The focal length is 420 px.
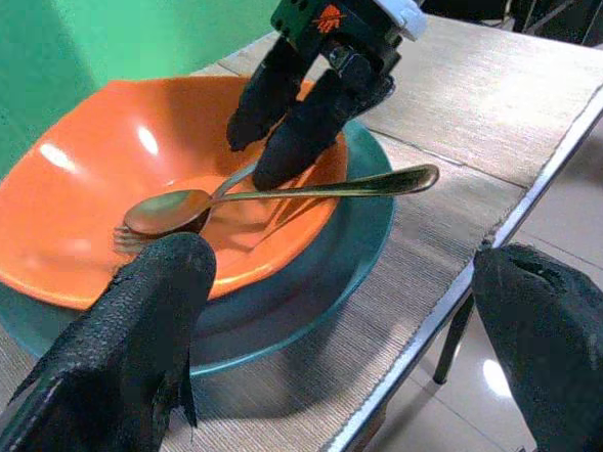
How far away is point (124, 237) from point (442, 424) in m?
0.759

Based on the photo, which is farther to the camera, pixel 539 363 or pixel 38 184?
pixel 38 184

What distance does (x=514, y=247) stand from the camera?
9.1 centimetres

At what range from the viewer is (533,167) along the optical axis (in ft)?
0.911

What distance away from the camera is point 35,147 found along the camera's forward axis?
0.243m

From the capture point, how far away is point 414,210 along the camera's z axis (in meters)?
0.259

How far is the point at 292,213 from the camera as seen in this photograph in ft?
0.704

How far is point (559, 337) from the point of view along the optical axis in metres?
0.068

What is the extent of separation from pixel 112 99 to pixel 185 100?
4.6 cm

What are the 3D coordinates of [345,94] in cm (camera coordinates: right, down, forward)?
(2.0, -5.9, 18.4)

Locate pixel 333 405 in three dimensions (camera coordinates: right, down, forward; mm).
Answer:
(14, 80, 184)

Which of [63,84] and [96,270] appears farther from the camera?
[63,84]

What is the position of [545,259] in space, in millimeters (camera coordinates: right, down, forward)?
(50, 7, 83)

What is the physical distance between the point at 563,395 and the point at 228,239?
0.185 meters

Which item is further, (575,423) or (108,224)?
(108,224)

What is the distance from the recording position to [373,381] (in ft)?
0.621

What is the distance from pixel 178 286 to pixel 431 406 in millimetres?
851

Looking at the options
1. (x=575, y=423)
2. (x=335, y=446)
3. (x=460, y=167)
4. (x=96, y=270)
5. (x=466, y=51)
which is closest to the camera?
(x=575, y=423)

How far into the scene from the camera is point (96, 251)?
0.763ft

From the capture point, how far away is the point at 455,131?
0.314 m

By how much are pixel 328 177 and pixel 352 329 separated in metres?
0.078

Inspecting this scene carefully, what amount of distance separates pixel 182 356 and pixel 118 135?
22.6 centimetres

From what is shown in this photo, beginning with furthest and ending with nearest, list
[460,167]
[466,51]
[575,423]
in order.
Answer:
[466,51] → [460,167] → [575,423]
